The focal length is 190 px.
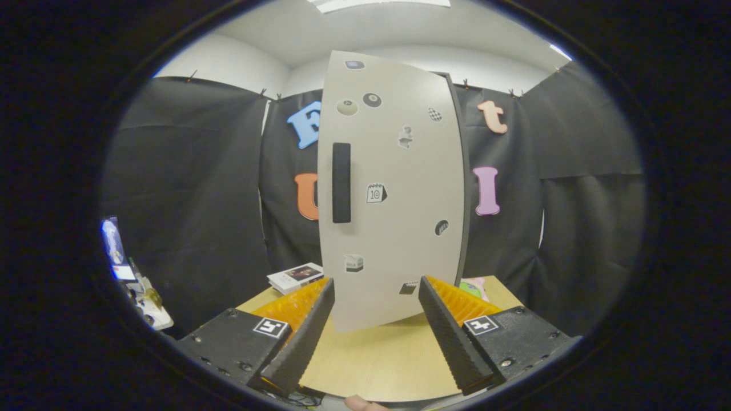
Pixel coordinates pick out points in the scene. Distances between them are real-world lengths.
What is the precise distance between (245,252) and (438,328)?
45.94 inches

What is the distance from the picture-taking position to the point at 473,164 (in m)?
0.908

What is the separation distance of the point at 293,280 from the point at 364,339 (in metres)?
0.426

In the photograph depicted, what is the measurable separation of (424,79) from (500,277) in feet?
4.094

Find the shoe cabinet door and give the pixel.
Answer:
(400, 228)

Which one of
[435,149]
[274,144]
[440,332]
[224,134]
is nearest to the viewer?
[440,332]

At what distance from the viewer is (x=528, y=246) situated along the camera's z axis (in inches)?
33.74

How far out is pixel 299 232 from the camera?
104.7 cm

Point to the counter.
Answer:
(376,365)

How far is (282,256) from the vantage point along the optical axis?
1075 millimetres

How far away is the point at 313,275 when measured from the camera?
77.2cm

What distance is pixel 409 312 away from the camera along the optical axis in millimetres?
392

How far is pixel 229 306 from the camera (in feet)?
2.382

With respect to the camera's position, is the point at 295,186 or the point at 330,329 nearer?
the point at 330,329

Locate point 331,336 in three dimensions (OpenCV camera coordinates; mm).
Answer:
(-125, 450, 460)

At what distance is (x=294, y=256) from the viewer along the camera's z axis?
3.538 ft

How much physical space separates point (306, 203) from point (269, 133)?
631 mm

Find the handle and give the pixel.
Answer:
(341, 182)

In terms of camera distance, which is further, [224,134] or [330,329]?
[224,134]

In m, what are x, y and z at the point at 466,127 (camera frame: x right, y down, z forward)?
(0.562, -0.582, 0.890)
